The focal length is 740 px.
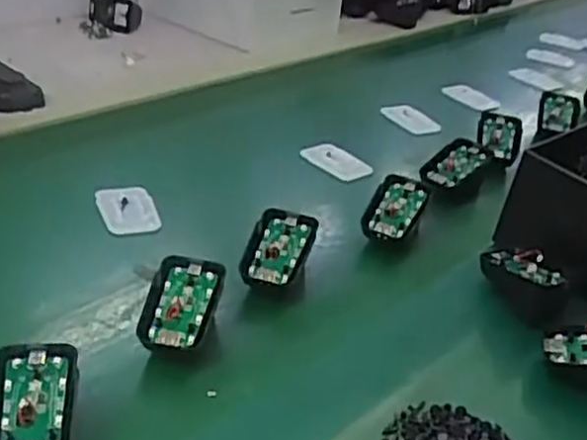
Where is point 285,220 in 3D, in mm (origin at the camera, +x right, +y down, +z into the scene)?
(-6, 0, 556)

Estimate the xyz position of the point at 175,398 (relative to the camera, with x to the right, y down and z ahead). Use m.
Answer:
(-0.069, 0.105, 0.429)

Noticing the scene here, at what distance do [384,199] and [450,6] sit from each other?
795mm

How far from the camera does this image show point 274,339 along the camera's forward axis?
0.512 metres

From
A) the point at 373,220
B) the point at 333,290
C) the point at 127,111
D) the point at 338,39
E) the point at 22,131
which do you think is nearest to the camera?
the point at 333,290

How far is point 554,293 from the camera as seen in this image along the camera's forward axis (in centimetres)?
52.8

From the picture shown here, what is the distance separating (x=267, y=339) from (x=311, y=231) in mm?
89

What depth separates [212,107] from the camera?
84.1 centimetres

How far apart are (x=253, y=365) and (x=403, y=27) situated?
0.820 metres

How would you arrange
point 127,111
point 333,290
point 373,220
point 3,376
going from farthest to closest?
point 127,111
point 373,220
point 333,290
point 3,376

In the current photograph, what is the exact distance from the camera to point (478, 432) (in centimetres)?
42.6

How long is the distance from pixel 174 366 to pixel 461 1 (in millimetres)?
1046

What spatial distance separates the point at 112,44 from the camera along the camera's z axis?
3.049ft

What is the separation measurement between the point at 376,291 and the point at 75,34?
0.593 meters

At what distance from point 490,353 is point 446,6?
905mm

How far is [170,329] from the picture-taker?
45.5 cm

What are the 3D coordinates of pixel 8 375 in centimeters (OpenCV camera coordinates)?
(-15.4, 8.4, 39.4)

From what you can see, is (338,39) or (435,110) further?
(338,39)

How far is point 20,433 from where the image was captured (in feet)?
1.222

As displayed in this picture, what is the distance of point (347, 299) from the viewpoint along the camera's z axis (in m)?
0.551

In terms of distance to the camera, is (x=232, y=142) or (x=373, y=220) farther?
(x=232, y=142)

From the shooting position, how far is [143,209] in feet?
1.999

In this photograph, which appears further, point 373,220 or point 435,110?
point 435,110
